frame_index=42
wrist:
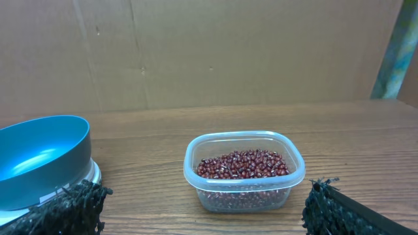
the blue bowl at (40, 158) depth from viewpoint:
35.8 centimetres
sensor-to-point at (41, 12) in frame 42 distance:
52.4 centimetres
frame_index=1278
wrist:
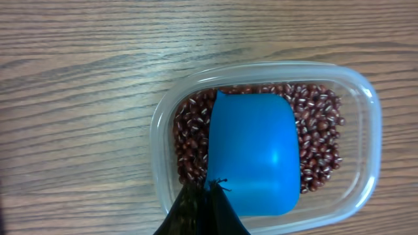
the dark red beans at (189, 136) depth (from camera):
16.8 centimetres
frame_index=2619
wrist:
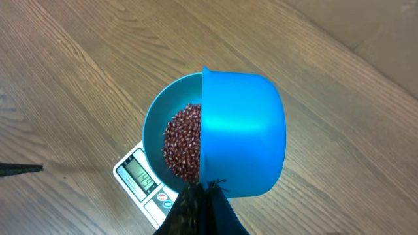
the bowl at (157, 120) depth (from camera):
29.9 centimetres
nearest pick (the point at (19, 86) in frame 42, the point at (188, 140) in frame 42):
The point at (188, 140) in frame 42
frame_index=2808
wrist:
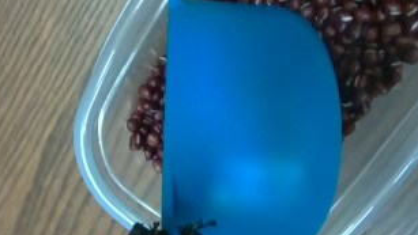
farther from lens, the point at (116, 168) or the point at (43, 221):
The point at (43, 221)
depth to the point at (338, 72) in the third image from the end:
13.6 centimetres
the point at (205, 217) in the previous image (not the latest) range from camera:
7.2 centimetres
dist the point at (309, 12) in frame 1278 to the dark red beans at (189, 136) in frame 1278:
16.7 centimetres
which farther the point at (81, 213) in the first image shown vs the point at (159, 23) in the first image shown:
The point at (159, 23) in the first image shown
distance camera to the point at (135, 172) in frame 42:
38.1 centimetres
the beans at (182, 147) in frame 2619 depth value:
30.7 centimetres
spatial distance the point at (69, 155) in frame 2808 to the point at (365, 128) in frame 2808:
16.3 centimetres
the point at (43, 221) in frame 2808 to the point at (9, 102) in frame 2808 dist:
7.7 centimetres
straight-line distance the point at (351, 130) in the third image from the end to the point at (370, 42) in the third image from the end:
9.4 centimetres
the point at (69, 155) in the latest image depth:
25.9 centimetres
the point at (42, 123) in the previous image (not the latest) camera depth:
38.0 centimetres
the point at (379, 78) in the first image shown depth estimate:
60.1 centimetres
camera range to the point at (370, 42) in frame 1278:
21.8 centimetres
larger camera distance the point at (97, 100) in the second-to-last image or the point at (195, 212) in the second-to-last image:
The point at (97, 100) in the second-to-last image
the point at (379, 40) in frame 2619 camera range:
36.6 centimetres
